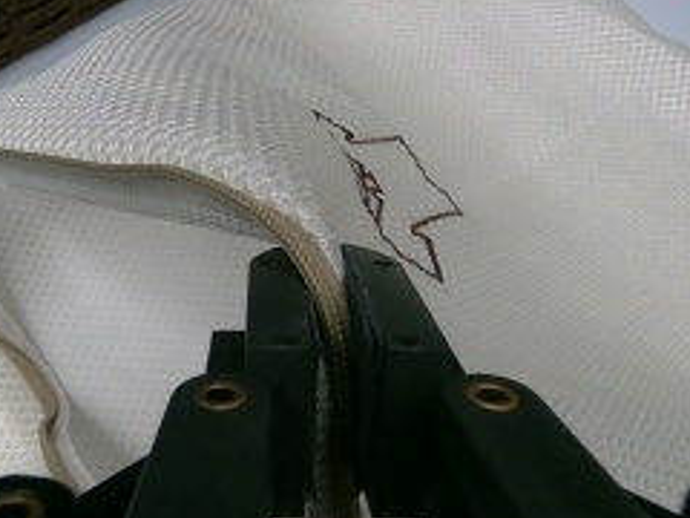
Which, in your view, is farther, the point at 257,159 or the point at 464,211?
the point at 464,211

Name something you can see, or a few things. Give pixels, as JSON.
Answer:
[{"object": "cream mesh bag", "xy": [593, 191]}]

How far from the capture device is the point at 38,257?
0.218m

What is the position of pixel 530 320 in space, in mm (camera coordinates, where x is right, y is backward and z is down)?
(66, -234, 22)

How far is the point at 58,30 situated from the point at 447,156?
185 mm

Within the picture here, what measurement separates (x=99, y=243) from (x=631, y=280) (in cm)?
20.2

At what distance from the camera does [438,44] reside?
0.296 meters

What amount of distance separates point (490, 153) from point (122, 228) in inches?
6.05

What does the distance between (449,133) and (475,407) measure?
0.709 ft

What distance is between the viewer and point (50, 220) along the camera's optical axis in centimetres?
22.2

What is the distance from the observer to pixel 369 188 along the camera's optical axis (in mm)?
244

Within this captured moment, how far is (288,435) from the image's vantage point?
3.15 inches

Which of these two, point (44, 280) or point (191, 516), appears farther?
point (44, 280)

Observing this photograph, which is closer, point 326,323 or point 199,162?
point 326,323

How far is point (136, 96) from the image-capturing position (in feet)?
0.512

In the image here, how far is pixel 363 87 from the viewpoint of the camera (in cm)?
28.0

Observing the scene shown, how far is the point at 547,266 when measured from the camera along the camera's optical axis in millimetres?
250

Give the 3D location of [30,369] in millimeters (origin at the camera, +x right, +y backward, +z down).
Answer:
(-107, -200, 38)
